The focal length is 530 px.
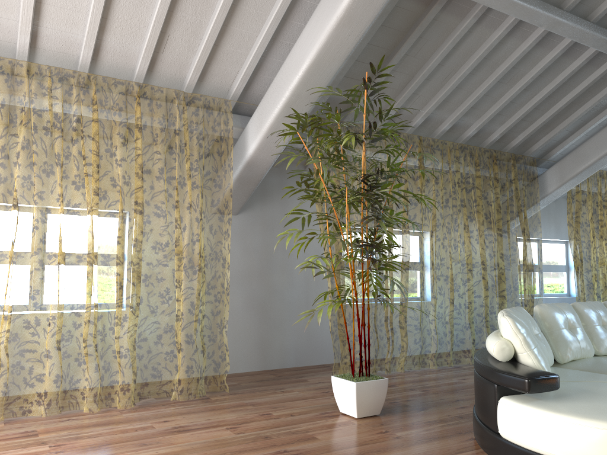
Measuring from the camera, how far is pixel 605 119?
6786 mm

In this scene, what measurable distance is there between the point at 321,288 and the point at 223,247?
159 inches

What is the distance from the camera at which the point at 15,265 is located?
9790 mm

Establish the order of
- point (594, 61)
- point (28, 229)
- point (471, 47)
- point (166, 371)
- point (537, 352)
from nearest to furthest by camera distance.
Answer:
point (537, 352), point (471, 47), point (594, 61), point (166, 371), point (28, 229)

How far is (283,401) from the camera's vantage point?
4.22 metres

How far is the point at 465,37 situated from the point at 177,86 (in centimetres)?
268

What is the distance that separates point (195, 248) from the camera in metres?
10.2

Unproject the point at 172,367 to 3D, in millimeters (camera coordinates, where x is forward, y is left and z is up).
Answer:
(10078, 2517, -2676)

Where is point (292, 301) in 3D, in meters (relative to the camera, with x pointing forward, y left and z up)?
(5.87, 0.12, -0.83)

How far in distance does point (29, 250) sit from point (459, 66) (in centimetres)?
925

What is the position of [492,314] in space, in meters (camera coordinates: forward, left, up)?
(10.44, -3.76, -1.74)

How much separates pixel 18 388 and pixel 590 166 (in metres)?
10.5

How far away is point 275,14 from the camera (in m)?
4.10

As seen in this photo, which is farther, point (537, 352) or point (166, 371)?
point (166, 371)

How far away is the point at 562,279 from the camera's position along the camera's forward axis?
8741 millimetres

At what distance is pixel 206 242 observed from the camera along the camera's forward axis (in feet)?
32.8

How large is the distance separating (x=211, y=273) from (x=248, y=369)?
500 cm

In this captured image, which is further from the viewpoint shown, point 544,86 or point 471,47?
point 544,86

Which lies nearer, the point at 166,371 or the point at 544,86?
the point at 544,86

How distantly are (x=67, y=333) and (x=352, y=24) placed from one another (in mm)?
9034

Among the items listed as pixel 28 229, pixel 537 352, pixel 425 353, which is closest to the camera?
pixel 537 352

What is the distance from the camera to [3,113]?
35.7 feet

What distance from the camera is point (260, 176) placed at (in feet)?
16.6
